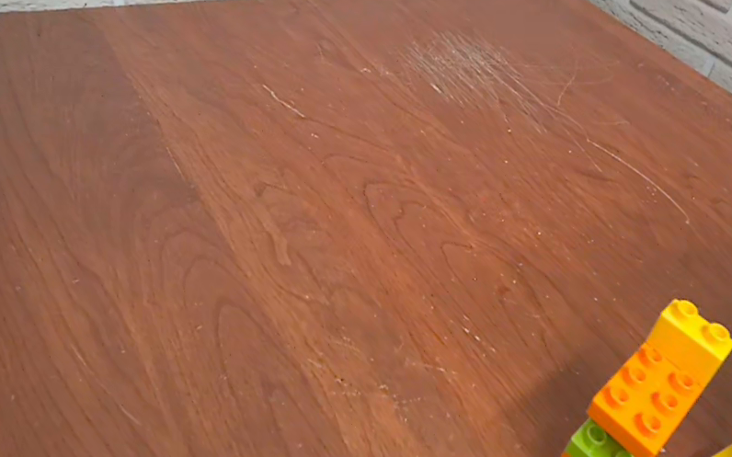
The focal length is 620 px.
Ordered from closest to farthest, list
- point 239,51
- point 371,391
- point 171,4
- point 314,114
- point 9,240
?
point 371,391
point 9,240
point 314,114
point 239,51
point 171,4

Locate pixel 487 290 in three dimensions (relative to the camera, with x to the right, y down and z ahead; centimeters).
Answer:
(7.9, 3.7, 38.8)

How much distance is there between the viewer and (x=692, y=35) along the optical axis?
71.1cm

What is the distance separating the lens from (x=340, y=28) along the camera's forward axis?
2.053 feet

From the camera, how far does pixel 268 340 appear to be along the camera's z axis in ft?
1.143

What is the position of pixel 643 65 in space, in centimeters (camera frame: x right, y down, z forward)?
(32.0, -17.5, 66.8)

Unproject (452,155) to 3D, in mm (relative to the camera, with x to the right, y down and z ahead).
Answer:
(72, -54, 489)

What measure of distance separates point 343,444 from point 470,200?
0.203m

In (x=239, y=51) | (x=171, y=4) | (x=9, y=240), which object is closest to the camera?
(x=9, y=240)

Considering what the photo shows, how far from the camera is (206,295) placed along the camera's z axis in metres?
0.366

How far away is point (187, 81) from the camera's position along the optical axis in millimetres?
519

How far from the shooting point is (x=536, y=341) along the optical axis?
363 mm

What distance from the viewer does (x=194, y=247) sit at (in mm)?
391

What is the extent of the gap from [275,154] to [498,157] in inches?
6.91

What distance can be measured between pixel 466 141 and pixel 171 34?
0.277 metres

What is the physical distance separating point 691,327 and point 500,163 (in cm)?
24.6

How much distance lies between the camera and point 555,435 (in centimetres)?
32.0

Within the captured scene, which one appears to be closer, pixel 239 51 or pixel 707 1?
pixel 239 51

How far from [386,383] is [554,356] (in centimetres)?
10.2

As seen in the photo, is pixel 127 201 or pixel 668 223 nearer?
pixel 127 201

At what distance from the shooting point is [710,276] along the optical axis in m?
0.418

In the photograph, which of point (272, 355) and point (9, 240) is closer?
point (272, 355)

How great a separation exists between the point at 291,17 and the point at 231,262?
32.4 cm
